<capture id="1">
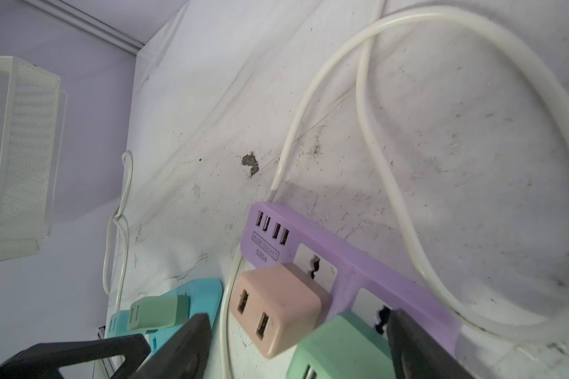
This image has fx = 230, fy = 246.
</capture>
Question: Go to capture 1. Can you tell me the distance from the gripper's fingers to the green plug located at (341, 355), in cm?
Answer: 2.6 centimeters, roughly.

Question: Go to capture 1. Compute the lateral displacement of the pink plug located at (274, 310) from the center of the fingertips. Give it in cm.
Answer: That's 1.0 centimeters left.

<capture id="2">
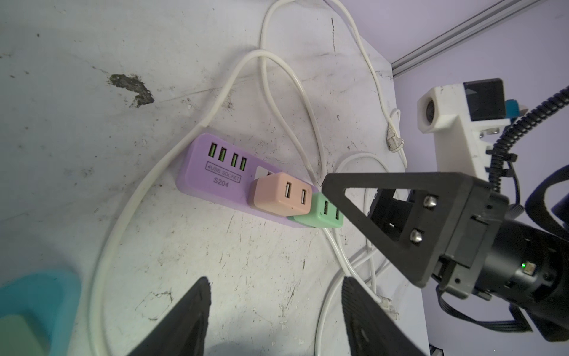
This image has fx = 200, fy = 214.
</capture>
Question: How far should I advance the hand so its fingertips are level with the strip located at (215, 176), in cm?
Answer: Still 9.7 centimeters.

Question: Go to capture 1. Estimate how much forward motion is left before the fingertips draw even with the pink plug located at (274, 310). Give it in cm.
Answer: 1.5 centimeters along the approach axis.

